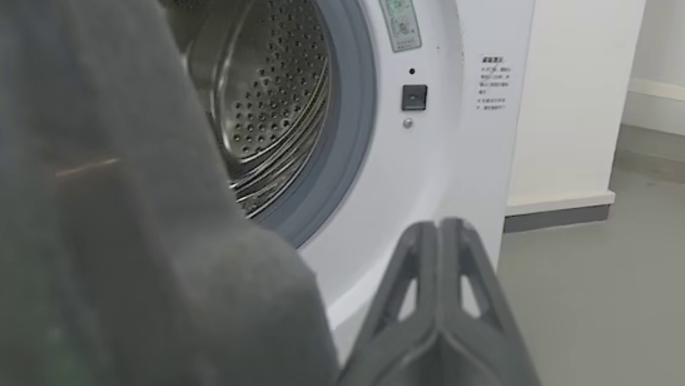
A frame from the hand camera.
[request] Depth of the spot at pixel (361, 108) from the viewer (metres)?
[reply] roughly 0.515 m
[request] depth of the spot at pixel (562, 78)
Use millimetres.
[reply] roughly 1223 mm
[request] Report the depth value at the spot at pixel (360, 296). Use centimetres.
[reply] roughly 55.4 cm
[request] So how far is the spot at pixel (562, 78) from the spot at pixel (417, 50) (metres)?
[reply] roughly 0.827 m
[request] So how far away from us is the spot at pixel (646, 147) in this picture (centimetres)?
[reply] roughly 171.9 cm
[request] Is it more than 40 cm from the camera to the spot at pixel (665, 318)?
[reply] yes
